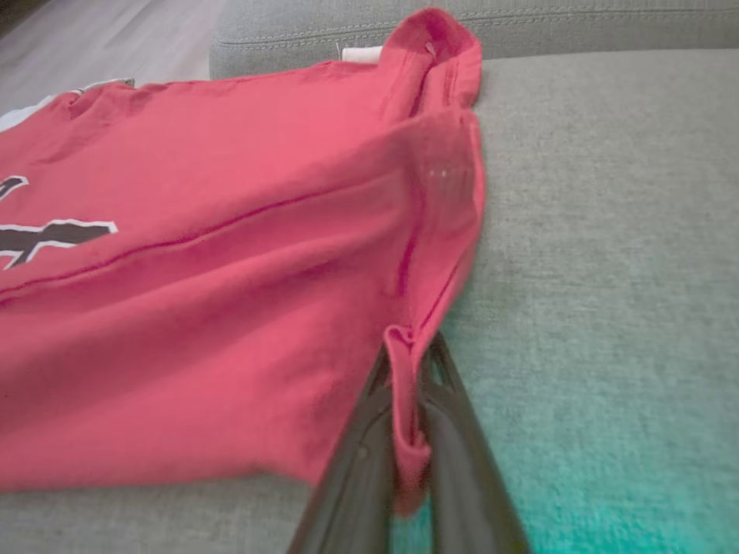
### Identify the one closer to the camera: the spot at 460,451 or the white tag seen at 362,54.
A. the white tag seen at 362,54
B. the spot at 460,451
B

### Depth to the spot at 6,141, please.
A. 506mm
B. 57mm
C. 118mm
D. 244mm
D

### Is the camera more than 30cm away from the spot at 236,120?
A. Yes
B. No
B

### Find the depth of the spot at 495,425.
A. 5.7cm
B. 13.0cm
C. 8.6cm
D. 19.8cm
C

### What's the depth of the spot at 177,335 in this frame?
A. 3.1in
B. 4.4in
B

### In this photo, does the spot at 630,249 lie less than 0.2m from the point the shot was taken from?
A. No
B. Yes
B

